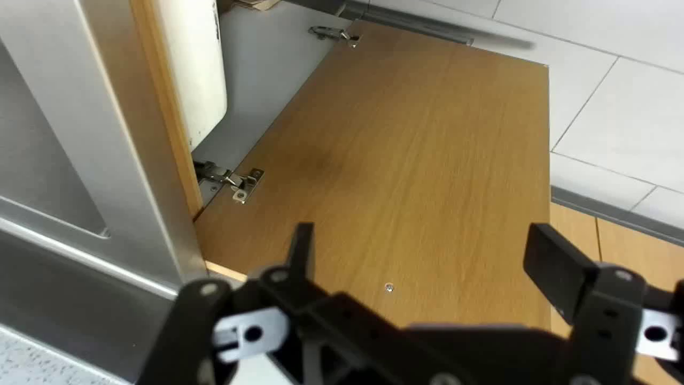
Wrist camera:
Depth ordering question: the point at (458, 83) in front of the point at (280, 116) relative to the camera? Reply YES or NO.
NO

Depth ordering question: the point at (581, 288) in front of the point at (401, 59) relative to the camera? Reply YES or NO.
YES

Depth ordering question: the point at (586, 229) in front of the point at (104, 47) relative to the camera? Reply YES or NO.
NO

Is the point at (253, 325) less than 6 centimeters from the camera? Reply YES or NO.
NO

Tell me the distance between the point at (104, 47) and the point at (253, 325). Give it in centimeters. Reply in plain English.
The distance of the point at (104, 47) from the point at (253, 325) is about 21.1 centimeters.

